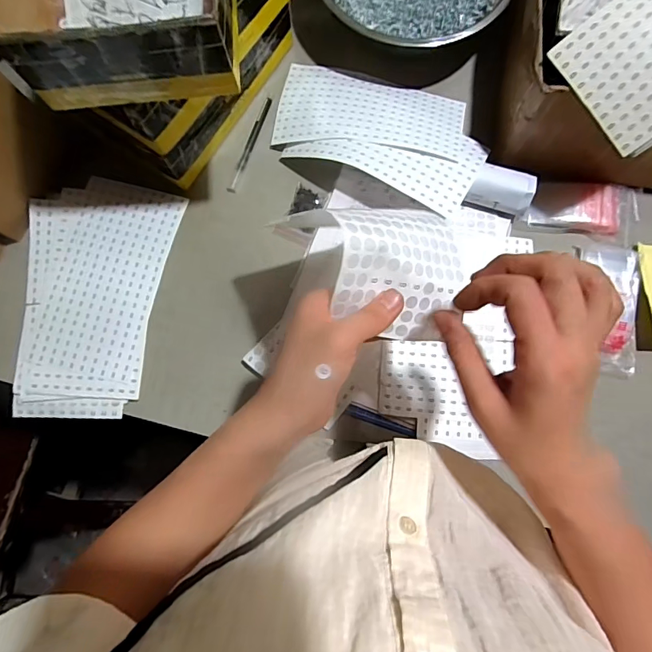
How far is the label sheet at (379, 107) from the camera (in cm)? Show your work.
Opposite edges: (277, 107), (463, 125)
Physical size ≈ 22.6 cm
Apparent size = √((463 − 277)² + (125 − 107)²) = 187 px
Focal length ≈ 430 px
Depth = focal length × physical size / apparent size = 430 × 22.6 / 187 = 52.0 cm
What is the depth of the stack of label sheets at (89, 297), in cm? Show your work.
Opposite edges: (110, 179), (88, 418)
Physical size ≈ 27.8 cm
Apparent size = √((110 − 88)² + (418 − 179)²) = 240 px
Depth = focal length × physical size / apparent size = 430 × 27.8 / 240 = 49.8 cm
